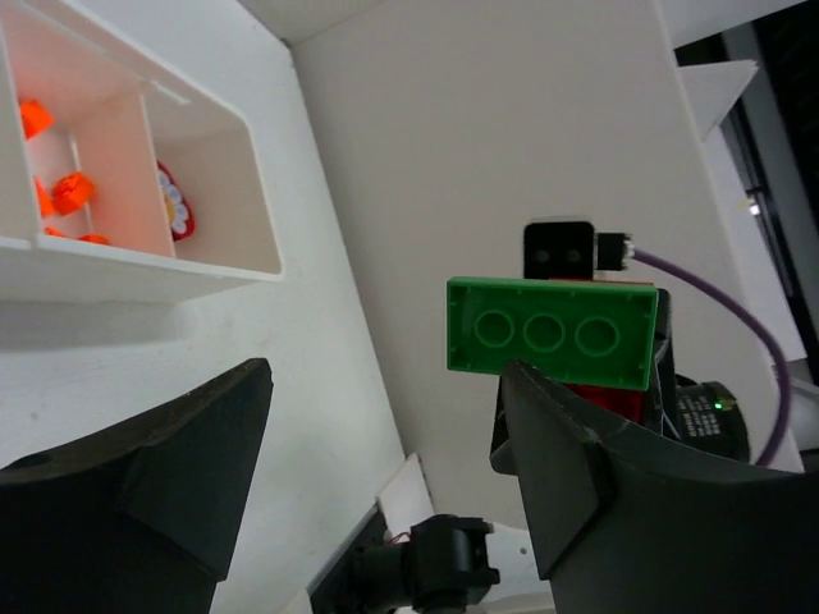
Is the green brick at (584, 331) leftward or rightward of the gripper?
For the green brick at (584, 331), it's right.
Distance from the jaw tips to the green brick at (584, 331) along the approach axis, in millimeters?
Around 13 millimeters forward.
